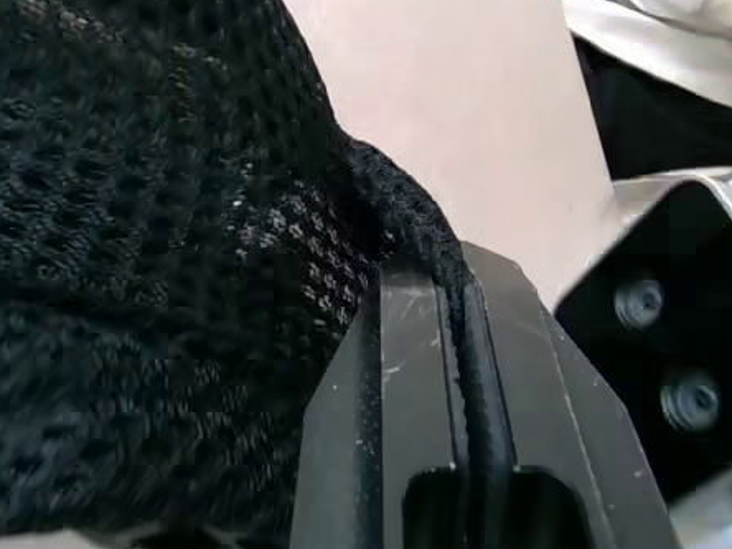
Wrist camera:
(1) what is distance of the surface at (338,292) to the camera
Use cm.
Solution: Looks like 9.9 cm.
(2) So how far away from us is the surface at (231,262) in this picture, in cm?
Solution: Depth: 8.6 cm.
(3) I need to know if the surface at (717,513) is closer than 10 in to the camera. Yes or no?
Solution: Yes.
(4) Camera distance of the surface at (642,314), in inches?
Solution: The surface at (642,314) sits about 4.4 in away.
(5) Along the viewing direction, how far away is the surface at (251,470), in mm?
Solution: Around 82 mm.
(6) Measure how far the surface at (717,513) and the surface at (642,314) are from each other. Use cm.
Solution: Somewhere around 3.3 cm.
